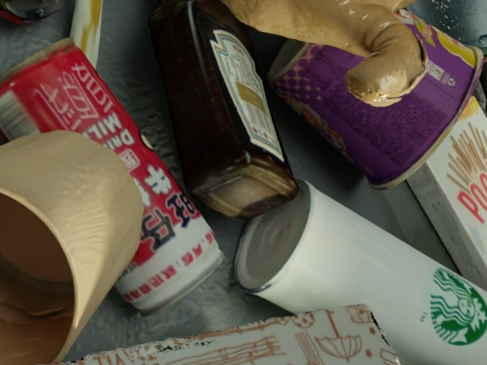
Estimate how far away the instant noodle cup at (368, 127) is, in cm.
57.3
